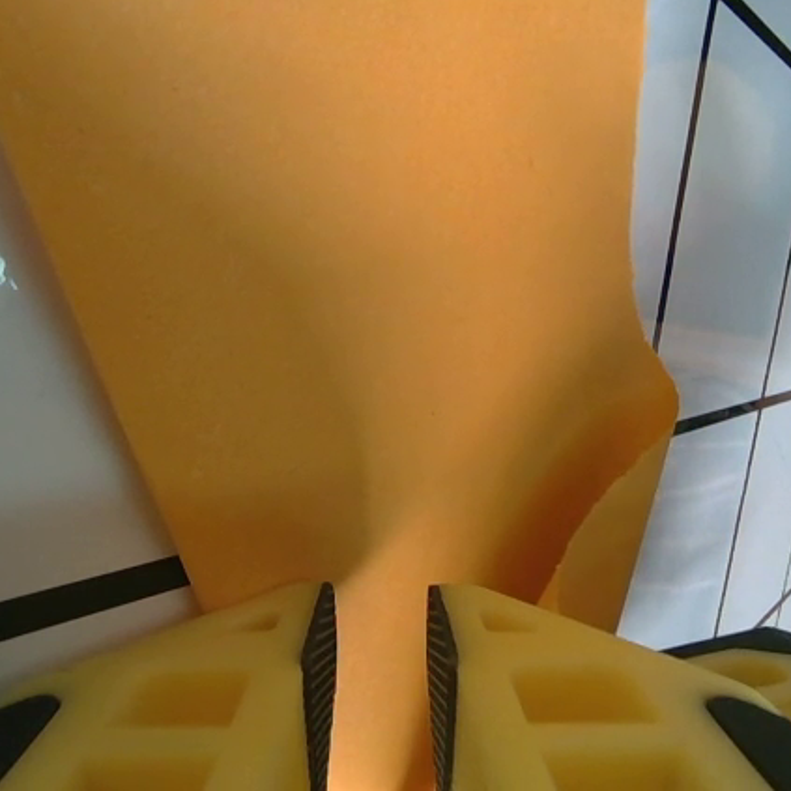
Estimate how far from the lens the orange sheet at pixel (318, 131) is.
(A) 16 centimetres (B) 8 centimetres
(B)
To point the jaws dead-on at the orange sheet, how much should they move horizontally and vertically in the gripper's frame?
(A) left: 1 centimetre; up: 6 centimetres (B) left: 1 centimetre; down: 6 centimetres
(A)
